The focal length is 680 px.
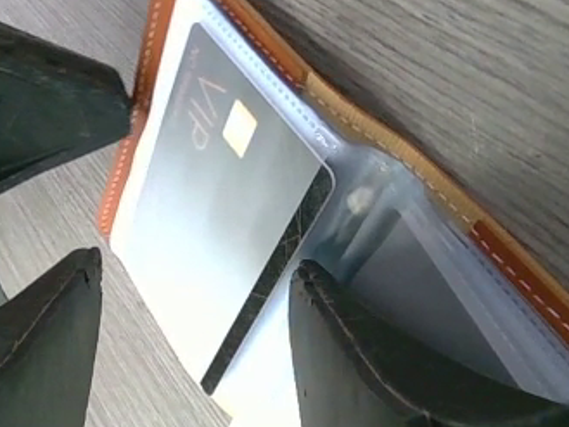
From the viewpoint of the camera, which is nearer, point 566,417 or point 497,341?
point 566,417

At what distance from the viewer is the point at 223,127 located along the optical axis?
0.498 ft

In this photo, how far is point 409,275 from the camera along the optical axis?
0.410 feet

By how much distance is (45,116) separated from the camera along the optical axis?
0.551 ft

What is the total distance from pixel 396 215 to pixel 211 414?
113 millimetres

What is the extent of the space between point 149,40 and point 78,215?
0.353 feet

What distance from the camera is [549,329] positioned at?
0.362ft

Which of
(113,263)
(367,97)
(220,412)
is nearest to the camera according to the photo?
(367,97)

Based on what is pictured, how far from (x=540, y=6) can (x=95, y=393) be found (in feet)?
0.785

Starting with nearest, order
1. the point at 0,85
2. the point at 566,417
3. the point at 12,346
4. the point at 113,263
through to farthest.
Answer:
the point at 566,417, the point at 12,346, the point at 0,85, the point at 113,263

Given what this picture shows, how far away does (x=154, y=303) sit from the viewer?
19.4 cm

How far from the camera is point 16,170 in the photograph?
170mm

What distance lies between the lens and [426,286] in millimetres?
122

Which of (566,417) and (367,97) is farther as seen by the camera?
(367,97)

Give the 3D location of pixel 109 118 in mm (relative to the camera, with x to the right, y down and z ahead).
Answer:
(-47, -25, 176)

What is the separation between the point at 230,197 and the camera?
0.511 ft

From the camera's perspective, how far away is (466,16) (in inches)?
4.57

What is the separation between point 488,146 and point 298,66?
0.043 metres

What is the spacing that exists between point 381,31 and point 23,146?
0.097 metres

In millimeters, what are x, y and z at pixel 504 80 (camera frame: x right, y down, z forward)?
(35, -22, 114)

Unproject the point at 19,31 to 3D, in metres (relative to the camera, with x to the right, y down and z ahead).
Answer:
(-0.071, -0.049, 0.173)

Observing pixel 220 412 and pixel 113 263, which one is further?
pixel 113 263

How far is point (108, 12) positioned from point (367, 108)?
0.367 feet
